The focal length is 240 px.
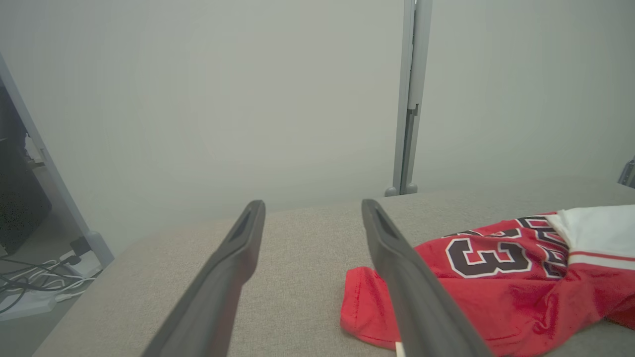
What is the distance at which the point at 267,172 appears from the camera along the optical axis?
723mm

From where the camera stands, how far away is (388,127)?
0.731 m

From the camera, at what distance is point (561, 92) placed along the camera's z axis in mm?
758

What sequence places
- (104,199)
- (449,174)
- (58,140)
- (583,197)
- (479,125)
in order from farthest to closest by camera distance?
(449,174), (479,125), (104,199), (58,140), (583,197)

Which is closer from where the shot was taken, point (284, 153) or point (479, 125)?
point (284, 153)

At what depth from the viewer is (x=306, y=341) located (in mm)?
242

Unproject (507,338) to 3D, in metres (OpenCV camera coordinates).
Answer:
(0.161, 0.127, 0.198)

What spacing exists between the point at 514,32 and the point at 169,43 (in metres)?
0.921

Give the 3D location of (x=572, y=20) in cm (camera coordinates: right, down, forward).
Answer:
(75.5, -50.4, 66.3)

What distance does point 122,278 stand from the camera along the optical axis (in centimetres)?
35.5

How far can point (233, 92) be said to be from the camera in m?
0.619

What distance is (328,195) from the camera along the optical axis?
2.590ft

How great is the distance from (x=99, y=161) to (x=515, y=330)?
0.885m

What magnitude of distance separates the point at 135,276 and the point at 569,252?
54.0 centimetres

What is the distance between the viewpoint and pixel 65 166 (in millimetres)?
611

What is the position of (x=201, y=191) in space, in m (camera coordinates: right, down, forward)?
(-0.343, 0.004, 0.710)

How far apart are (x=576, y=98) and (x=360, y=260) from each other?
39.77 inches

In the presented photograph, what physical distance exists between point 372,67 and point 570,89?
27.31 inches

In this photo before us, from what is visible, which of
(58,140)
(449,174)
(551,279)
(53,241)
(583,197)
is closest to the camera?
(551,279)

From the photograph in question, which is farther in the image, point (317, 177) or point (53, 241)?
point (53, 241)

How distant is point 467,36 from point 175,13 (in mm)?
746

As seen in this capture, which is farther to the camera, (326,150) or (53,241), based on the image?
(53,241)

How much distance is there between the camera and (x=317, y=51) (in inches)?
24.15
